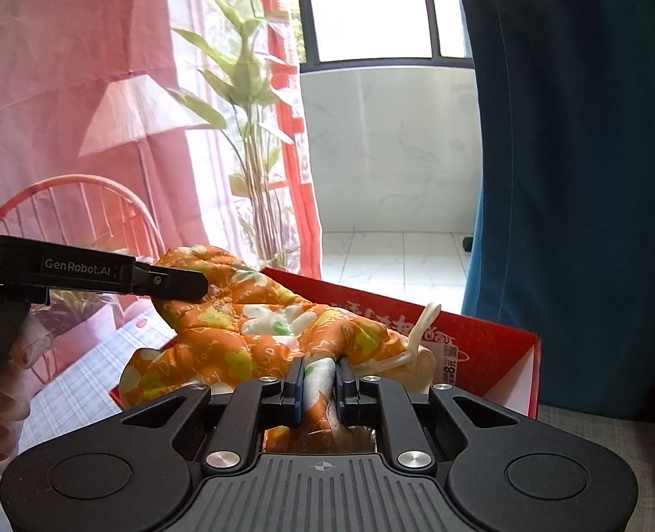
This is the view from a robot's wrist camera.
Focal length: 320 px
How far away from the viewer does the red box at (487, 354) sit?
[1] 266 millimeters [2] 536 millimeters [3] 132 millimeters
1
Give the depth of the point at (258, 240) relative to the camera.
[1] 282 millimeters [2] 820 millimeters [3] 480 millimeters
2
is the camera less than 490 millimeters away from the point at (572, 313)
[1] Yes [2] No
1
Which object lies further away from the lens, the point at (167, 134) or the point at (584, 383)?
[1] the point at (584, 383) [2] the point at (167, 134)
2
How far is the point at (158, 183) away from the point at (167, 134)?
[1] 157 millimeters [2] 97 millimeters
2
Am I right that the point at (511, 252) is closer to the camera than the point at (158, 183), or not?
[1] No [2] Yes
2
